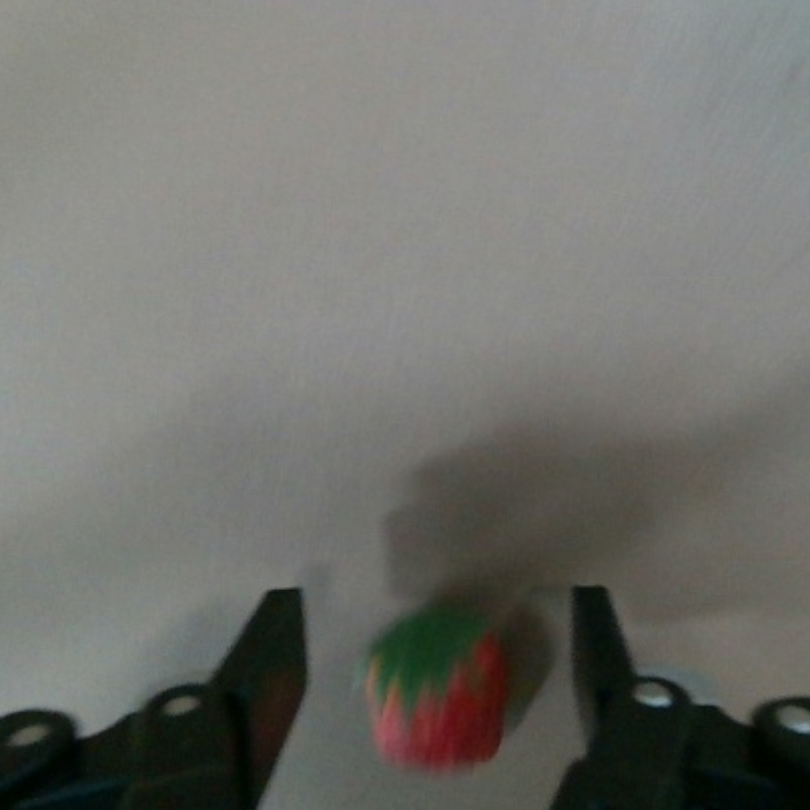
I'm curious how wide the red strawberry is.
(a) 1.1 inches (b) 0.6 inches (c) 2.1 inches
(a) 1.1 inches
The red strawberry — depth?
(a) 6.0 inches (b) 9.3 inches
(a) 6.0 inches
